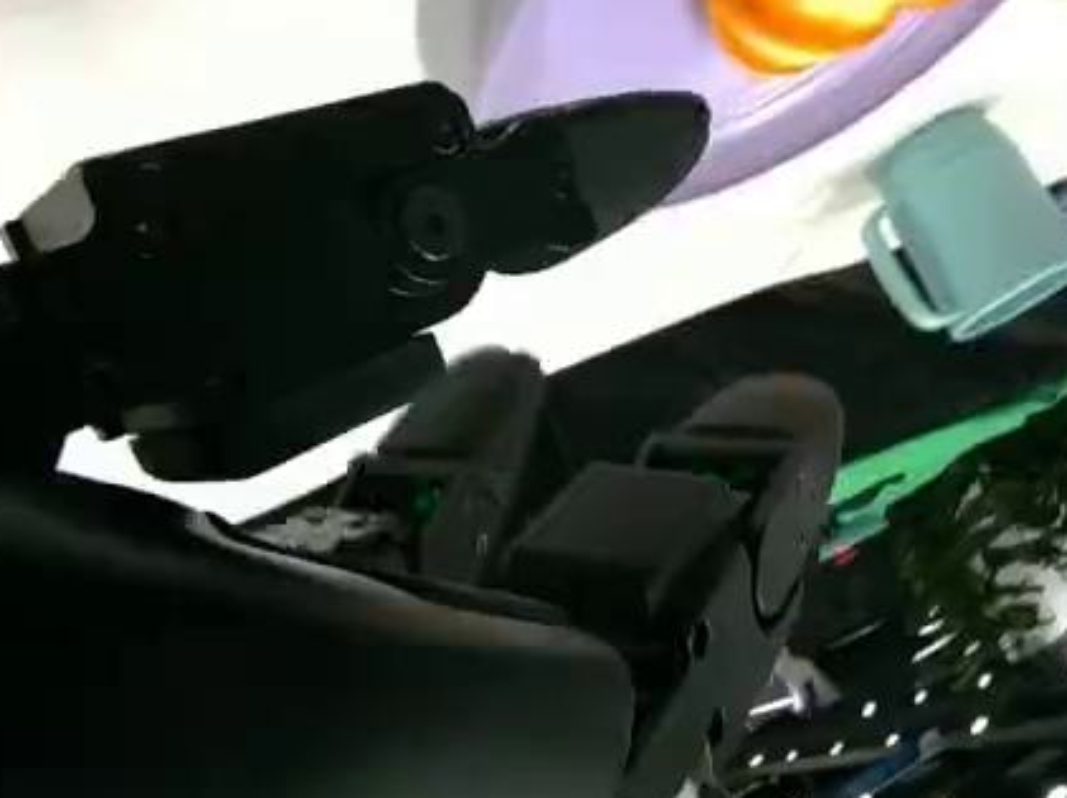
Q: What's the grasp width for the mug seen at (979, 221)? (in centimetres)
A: About 9.2 centimetres.
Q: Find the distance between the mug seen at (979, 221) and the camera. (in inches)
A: Maybe 18.8 inches.
